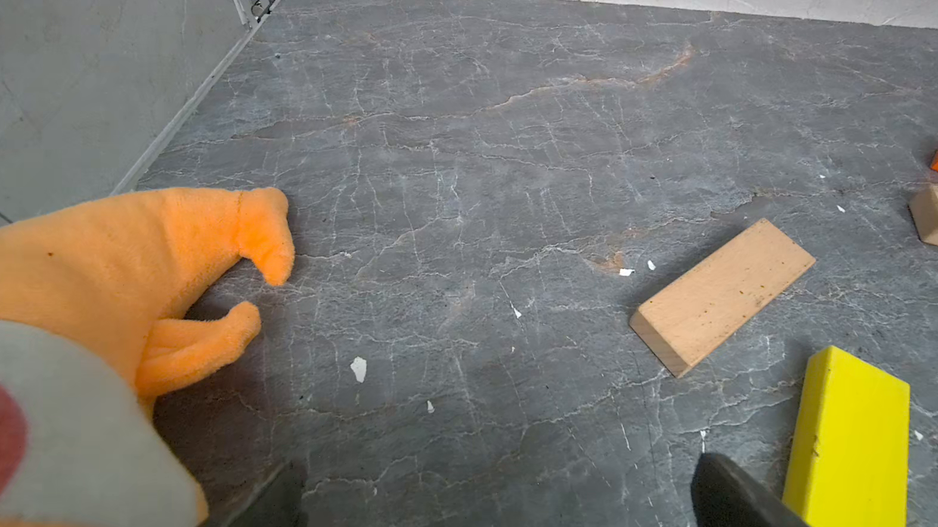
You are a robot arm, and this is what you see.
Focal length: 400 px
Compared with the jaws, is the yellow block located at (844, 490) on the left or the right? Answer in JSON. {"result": "right"}
